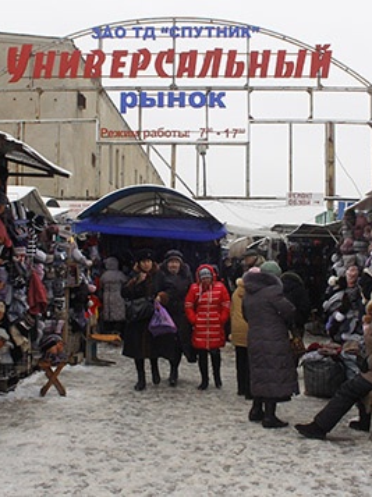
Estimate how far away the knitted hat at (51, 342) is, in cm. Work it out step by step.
Opposite edges: (39, 350), (60, 336)
Real span: about 32.3 cm
Span in pixels = sqrt((60 - 39)^2 + (350 - 336)^2) = 25 px
Focal length: about 630 px
Depth = focal length * real span / span in pixels = 630 * 32.3 / 25 = 814.0 cm
